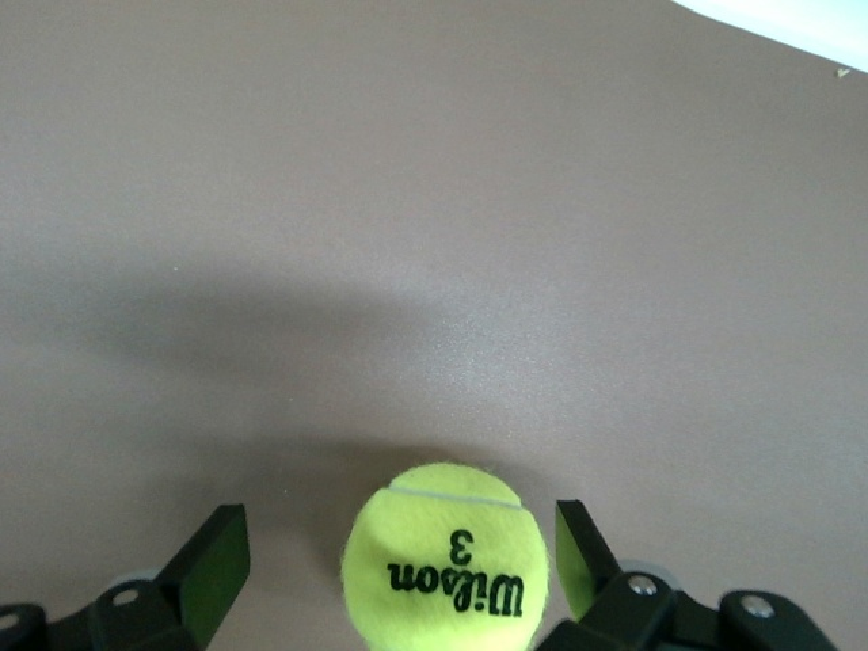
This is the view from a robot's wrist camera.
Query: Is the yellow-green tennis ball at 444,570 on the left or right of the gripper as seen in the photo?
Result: right
